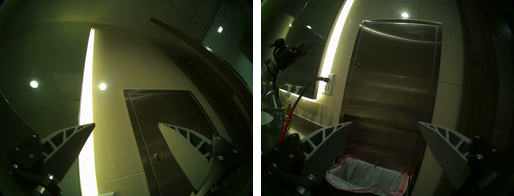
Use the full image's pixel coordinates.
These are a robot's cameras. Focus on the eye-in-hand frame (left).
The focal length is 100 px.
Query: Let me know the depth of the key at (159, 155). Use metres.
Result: ~0.268 metres
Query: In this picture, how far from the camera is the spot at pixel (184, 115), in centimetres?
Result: ~40.4 centimetres
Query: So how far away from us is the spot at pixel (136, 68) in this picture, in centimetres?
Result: ~57.3 centimetres
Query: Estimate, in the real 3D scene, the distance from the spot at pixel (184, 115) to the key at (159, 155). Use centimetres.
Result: ~22.8 centimetres
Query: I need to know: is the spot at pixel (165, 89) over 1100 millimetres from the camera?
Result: Nope
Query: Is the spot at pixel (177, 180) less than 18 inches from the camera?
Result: Yep
